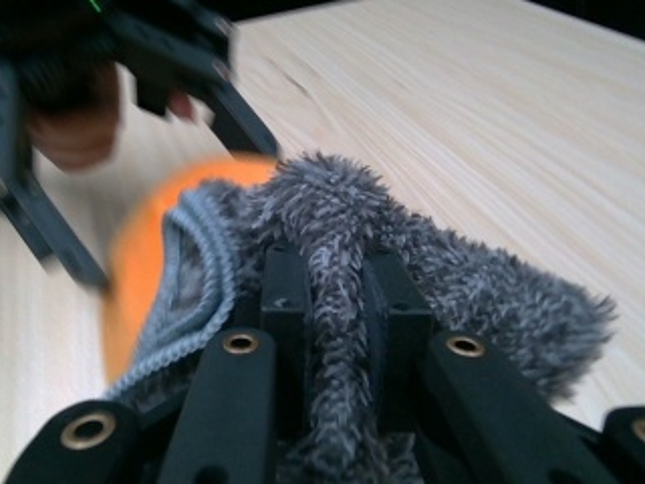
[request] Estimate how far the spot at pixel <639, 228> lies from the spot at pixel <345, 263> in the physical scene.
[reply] About 0.250 meters apart.
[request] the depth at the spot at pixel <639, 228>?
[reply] Depth: 0.268 meters.
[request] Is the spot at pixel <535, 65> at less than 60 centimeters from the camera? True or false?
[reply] true
